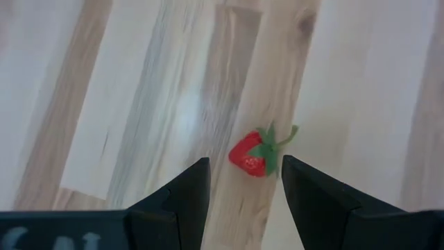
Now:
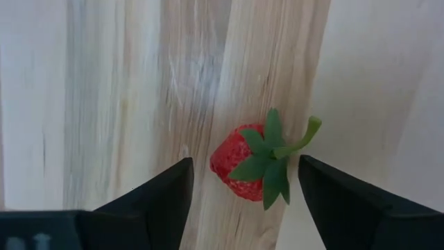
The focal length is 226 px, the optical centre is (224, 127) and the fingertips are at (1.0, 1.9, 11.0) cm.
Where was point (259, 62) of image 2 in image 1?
[264, 97]
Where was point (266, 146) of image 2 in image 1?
[266, 144]
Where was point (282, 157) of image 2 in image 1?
[276, 150]
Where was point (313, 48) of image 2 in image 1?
[294, 92]
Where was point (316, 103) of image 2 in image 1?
[296, 121]
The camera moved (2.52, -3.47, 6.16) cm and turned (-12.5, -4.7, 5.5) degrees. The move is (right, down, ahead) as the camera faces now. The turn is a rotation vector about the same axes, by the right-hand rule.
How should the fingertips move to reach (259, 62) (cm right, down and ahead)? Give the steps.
Same point in image 1: (264, 97)
Lens distortion: small
Without the rotation = (264, 97) rotated by (12.5, 4.7, -5.5) degrees = (281, 38)
Parallax in y = 38 − 62 = -24 px
Pixels from centre = 38 − 127 = -89 px
Depth = (focal length × move down − pixels from centre × move ahead) ÷ parallax = (226 × (-3.47) − (-89) × 6.16) ÷ (-24) = (-784.22 − (-548.24)) ÷ (-24) = -235.98 ÷ (-24) = 9.8 cm
Right of the camera = (x − centre x) × depth ÷ focal length = (259 − 224) × 9.8 ÷ 226 = 1.5 cm
Down from the camera = (y − centre y) × depth ÷ focal length = (62 − 127) × 9.8 ÷ 226 = -2.8 cm
From the fingertips = (right, down, depth) − fingertips = (1.5, -2.8, 9.8) − (1.0, 1.9, 11.0) = (0.5, -4.7, -1.2) cm
Between the fingers? no
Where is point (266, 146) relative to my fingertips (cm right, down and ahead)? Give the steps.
Same point in image 1: (266, 144)
Lens distortion: small
Without the rotation = (266, 144) rotated by (12.5, 4.7, -5.5) degrees = (285, 89)
Parallax in y = 89 − 146 = -57 px
Pixels from centre = 89 − 127 = -38 px
Depth = (focal length × move down − pixels from centre × move ahead) ÷ parallax = (226 × (-3.47) − (-38) × 6.16) ÷ (-57) = (-784.22 − (-234.08)) ÷ (-57) = -550.14 ÷ (-57) = 9.7 cm
Right of the camera = (x − centre x) × depth ÷ focal length = (266 − 224) × 9.7 ÷ 226 = 1.8 cm
Down from the camera = (y − centre y) × depth ÷ focal length = (146 − 127) × 9.7 ÷ 226 = 0.8 cm
From the fingertips = (right, down, depth) − fingertips = (1.8, 0.8, 9.7) − (1.0, 1.9, 11.0) = (0.8, -1.1, -1.3) cm
Between the fingers? maybe
